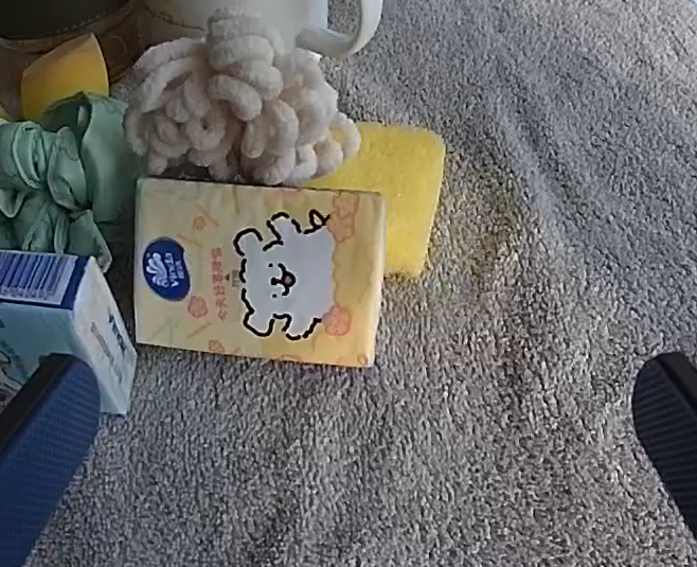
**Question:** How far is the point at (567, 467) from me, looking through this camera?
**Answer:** about 18.4 centimetres

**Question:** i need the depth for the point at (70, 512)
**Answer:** about 17.3 centimetres

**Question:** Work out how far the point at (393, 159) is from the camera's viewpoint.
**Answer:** about 22.9 centimetres

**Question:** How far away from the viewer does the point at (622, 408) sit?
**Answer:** about 19.4 centimetres

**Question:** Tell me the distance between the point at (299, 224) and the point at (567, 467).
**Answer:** about 10.9 centimetres

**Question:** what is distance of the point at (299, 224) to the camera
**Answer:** about 18.3 centimetres

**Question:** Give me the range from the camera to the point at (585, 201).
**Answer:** about 24.6 centimetres

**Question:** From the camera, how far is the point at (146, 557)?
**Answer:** about 16.8 centimetres

